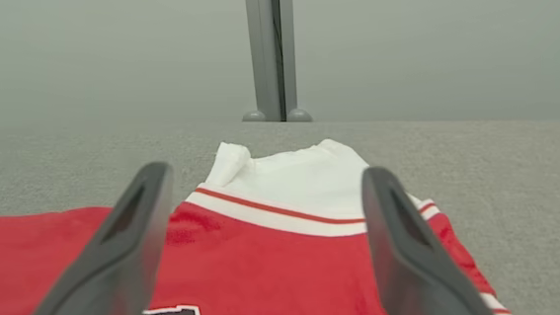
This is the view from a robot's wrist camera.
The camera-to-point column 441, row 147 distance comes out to 38.7 cm.
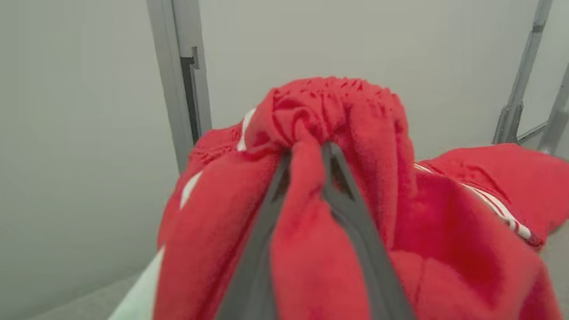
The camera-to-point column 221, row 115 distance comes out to 54.4 cm.
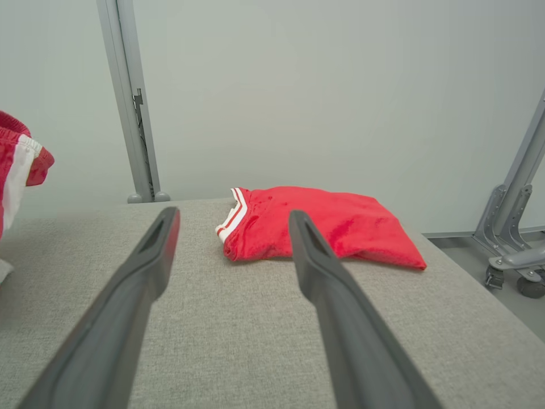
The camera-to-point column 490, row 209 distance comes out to 84.8 cm.
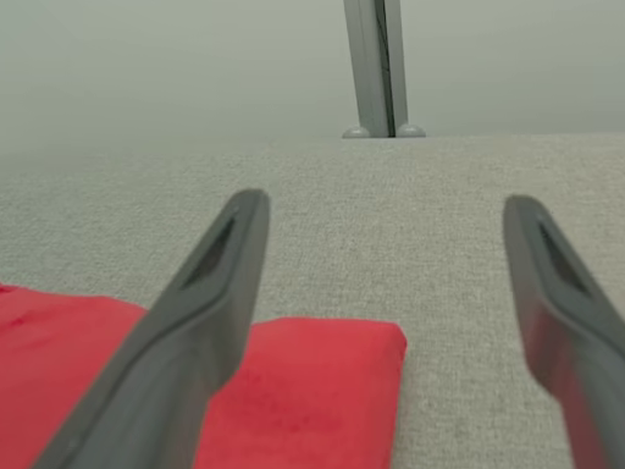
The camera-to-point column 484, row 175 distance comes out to 37.6 cm.
